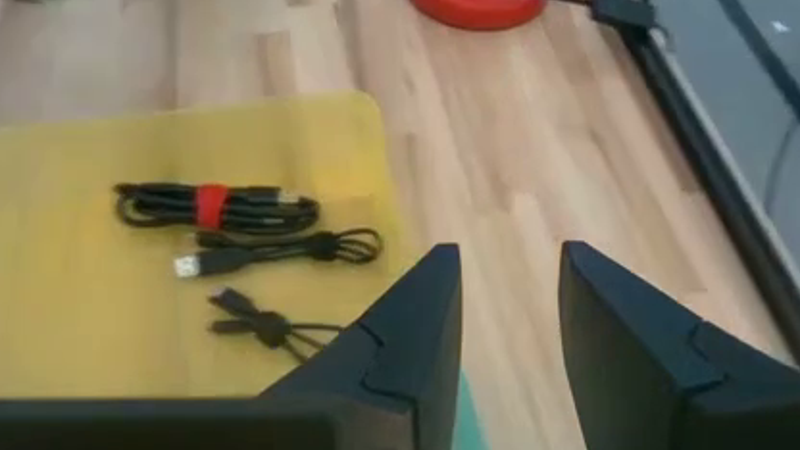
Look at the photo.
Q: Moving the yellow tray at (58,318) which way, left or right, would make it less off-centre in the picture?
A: right
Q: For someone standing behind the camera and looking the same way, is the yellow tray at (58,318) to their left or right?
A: left
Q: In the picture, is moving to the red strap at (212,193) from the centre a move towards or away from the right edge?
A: away from
